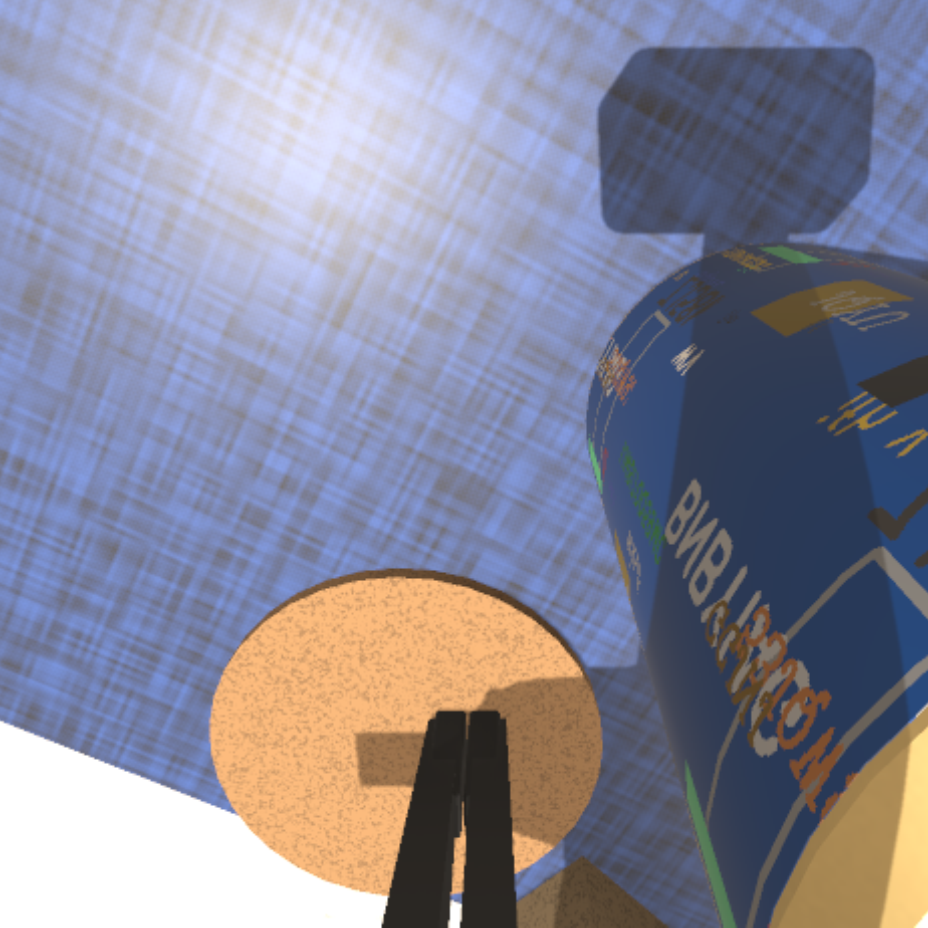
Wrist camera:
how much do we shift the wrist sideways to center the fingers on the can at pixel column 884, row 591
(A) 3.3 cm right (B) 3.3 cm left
(A) 3.3 cm right
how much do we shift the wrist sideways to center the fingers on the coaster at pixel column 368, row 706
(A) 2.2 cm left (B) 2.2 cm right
(A) 2.2 cm left
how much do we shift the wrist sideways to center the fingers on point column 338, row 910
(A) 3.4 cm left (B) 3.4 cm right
(A) 3.4 cm left
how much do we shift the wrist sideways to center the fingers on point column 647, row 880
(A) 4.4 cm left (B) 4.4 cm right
(B) 4.4 cm right
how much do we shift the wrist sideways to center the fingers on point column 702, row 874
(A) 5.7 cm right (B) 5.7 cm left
(A) 5.7 cm right
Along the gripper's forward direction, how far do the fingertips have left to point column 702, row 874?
0.5 cm
